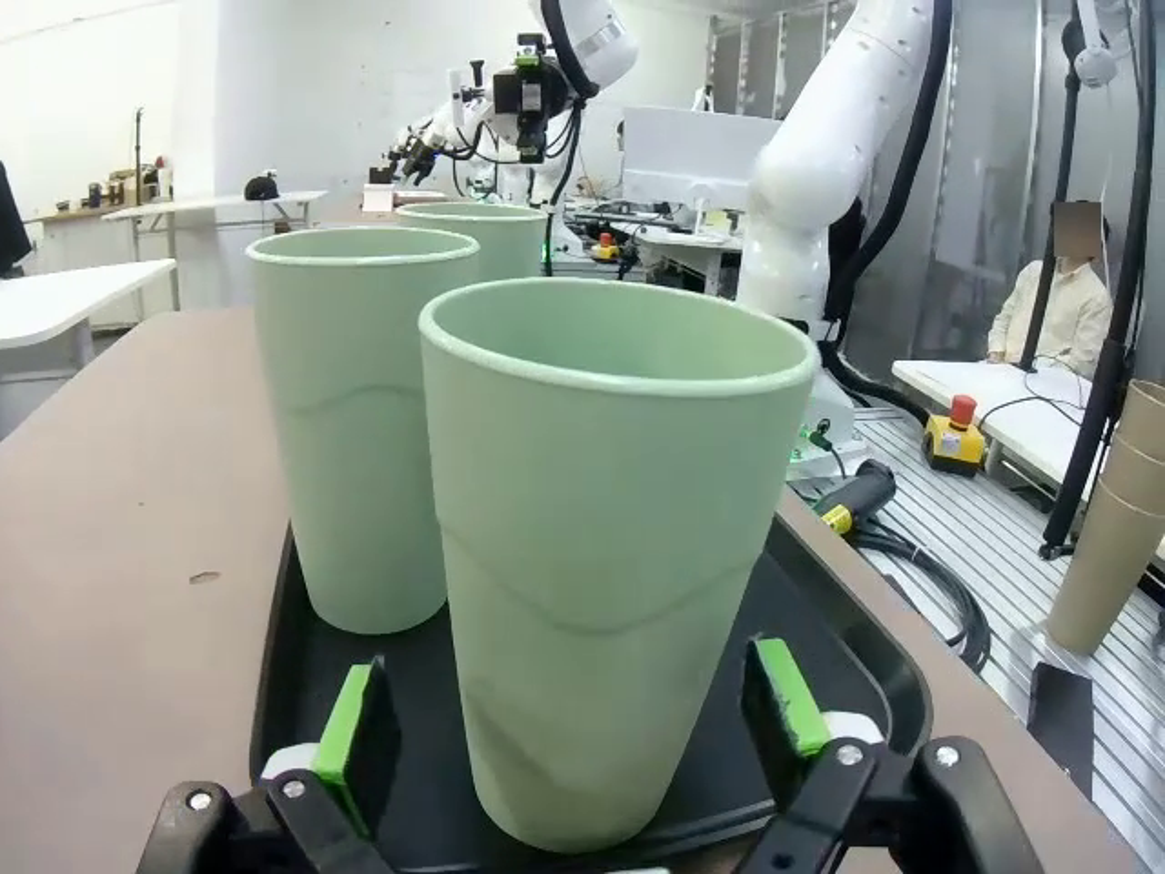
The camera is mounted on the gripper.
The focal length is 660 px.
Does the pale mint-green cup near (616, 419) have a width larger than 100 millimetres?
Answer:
no
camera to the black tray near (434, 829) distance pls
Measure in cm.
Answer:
It's roughly 18.1 centimetres from the lens.
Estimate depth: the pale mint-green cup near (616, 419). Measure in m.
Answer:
Maybe 0.104 metres.
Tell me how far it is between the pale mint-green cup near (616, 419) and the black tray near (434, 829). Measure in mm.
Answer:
I get 155 millimetres.
